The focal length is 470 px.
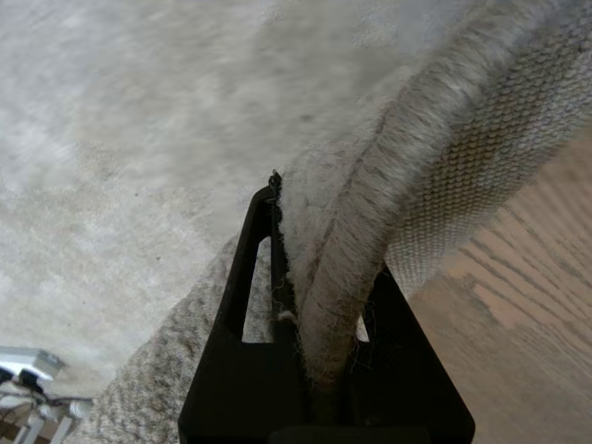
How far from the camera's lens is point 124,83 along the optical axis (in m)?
0.261

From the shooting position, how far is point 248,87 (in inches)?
9.77

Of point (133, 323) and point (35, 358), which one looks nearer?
point (133, 323)

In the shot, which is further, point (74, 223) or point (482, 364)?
point (482, 364)

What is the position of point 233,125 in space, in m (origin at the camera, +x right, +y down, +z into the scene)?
(-0.037, -0.056, 0.270)

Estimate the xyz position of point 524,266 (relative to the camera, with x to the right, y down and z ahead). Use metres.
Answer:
(0.164, 0.032, 0.352)

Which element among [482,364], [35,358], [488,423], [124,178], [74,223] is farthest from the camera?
[35,358]

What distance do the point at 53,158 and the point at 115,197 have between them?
52mm

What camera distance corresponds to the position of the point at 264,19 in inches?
8.62

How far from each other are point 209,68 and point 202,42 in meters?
0.015

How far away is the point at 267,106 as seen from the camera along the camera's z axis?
25.6 centimetres

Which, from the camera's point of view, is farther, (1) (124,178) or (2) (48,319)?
(2) (48,319)

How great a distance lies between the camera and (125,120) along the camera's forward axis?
11.21 inches

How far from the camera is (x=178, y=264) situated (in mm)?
411

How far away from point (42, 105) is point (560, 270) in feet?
1.220

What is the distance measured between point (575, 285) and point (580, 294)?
1.2cm

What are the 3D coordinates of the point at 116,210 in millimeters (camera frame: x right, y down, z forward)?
(-146, -9, 367)

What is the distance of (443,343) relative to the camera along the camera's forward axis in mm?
463

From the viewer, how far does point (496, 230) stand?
0.329m

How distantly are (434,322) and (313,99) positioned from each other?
274 millimetres

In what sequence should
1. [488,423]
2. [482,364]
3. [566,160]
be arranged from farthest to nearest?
[488,423]
[482,364]
[566,160]

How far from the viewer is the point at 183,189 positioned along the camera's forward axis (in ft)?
1.073

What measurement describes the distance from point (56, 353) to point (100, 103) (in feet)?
2.058
